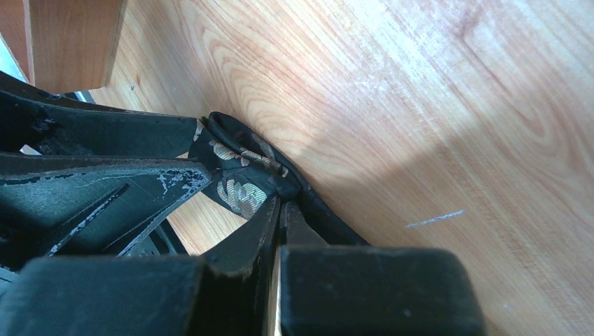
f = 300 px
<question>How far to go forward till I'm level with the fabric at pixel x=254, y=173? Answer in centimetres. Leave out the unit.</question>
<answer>0.7</answer>
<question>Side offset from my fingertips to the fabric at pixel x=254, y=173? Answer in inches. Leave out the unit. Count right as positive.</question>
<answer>-0.5</answer>
